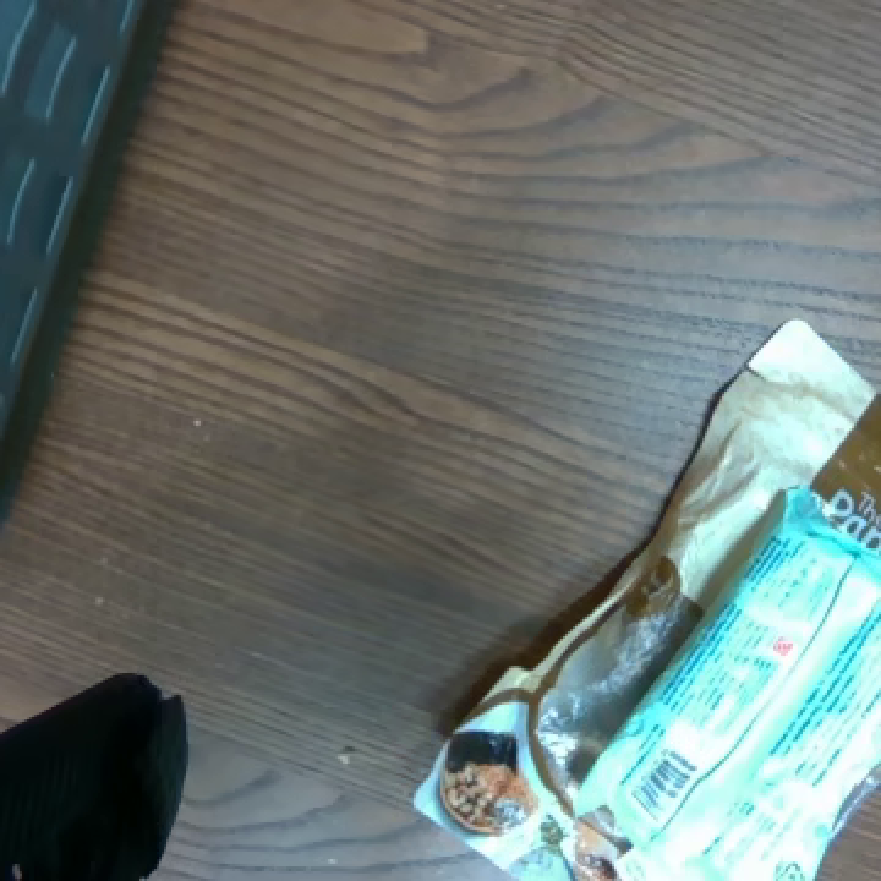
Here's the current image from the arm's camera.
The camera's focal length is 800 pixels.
Which direction along the image's vertical axis must the gripper shift to point at the small barcode? Tell me briefly.
=> Direction: down.
distance from camera to the small barcode in mm? Answer in a sentence.
=> The small barcode sits about 256 millimeters away.
Should the end effector go left or right so it's aligned with the small barcode? Tell me briefly.
=> Right, that's it.
